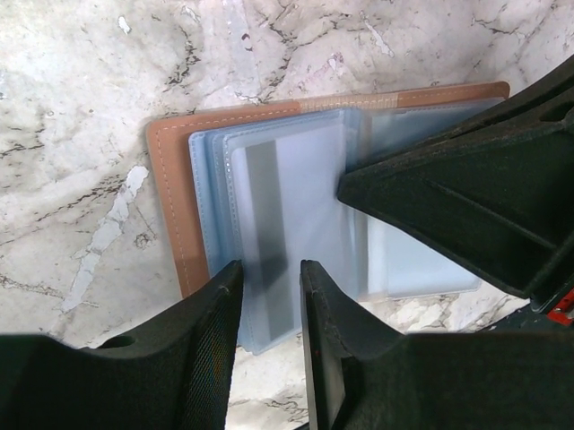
Can you measure the spot at (357, 230) to the spot at (408, 153) in millimetres?
Answer:
~47 millimetres
Can you measure the spot at (166, 304) to the spot at (393, 403) in millimetres?
Answer:
~141 millimetres
Can you measure the spot at (455, 62) to the spot at (357, 41) in millimetres?
Answer:
~54 millimetres
depth of the spot at (357, 41)
Use millimetres.
Answer:
~155 millimetres
Determine the additional camera distance of the spot at (455, 62) over the spot at (408, 153). Use millimetres.
Answer:
~30 millimetres
i need the depth for the spot at (166, 304)
Use millimetres.
Answer:
~163 millimetres
